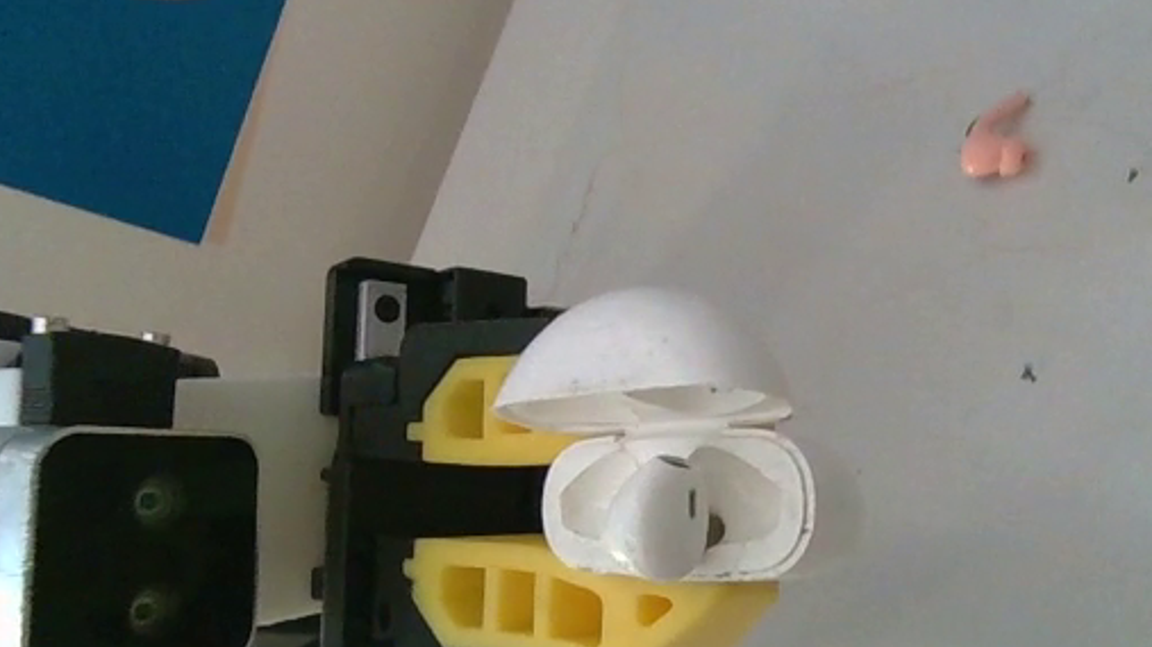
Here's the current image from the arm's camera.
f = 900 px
Grasp planning: width of the tiny pink nub at (994, 137), in cm? A rough figure will do. Number only.
2
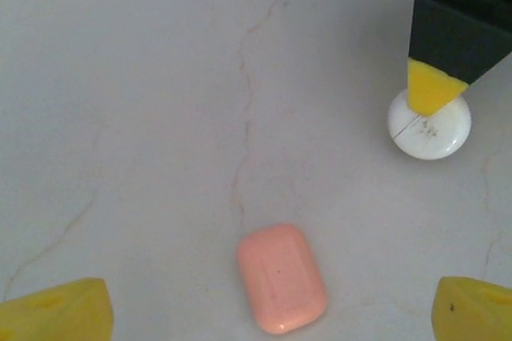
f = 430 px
Grasp planning: width of the charging case at (281, 277), in cm? A rough figure will do. Number only.
4
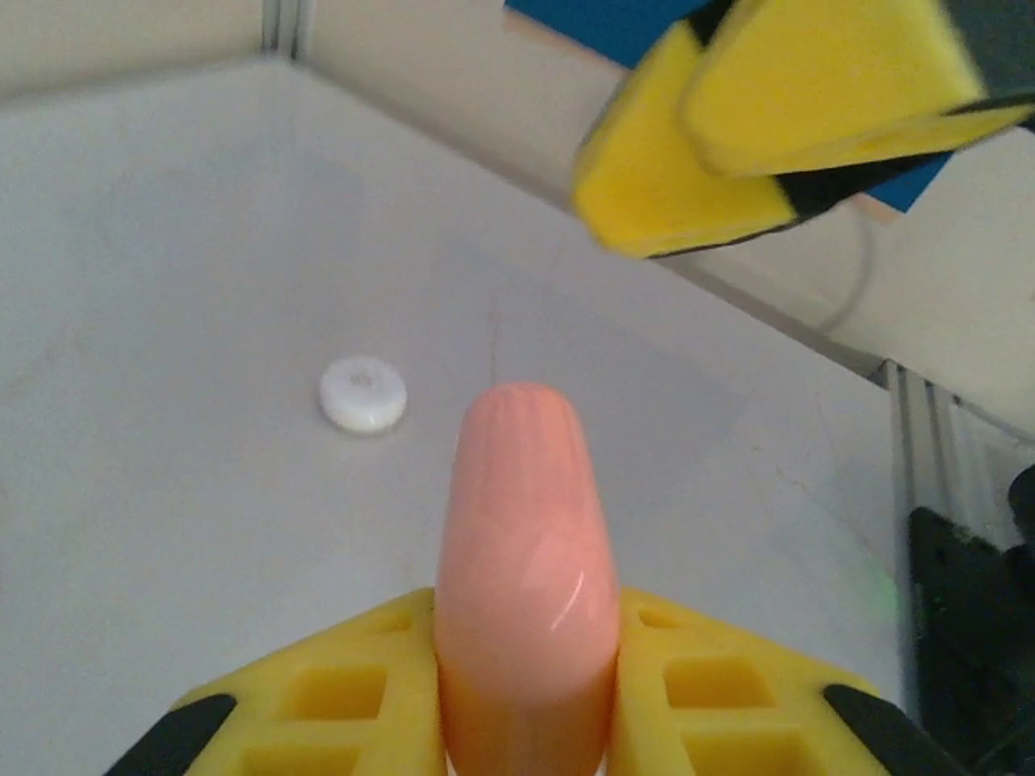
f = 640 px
Grasp planning: width of the small white round disc at (361, 396), in cm? A rough figure will do. Number only.
5
